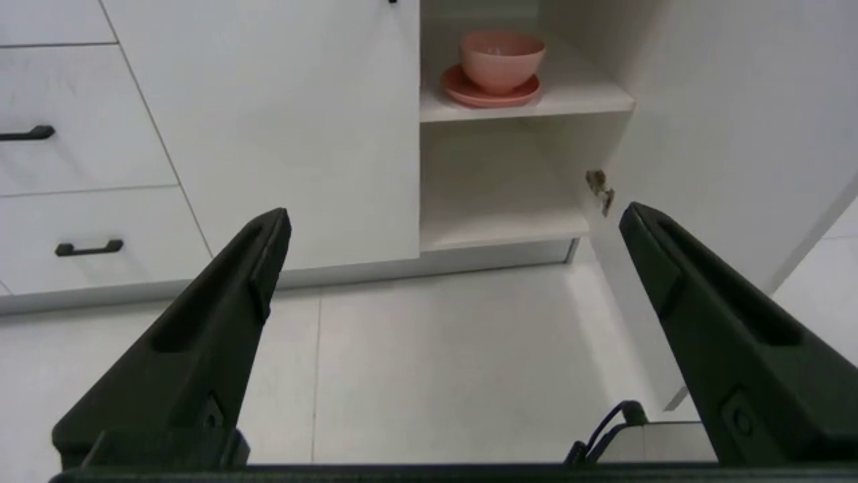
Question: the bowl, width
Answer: Around 0.120 m

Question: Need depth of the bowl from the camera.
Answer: Around 0.667 m

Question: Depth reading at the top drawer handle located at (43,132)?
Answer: Around 0.591 m

